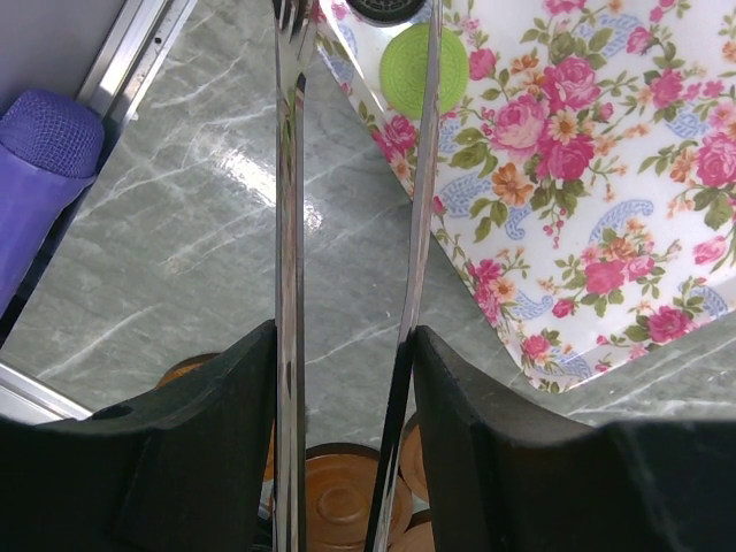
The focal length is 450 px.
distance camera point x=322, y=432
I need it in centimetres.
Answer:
32.7
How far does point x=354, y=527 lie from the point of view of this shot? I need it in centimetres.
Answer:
35.4
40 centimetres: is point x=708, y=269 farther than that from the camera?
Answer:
Nope.
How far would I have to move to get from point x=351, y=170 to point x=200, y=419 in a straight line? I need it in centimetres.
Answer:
19.7
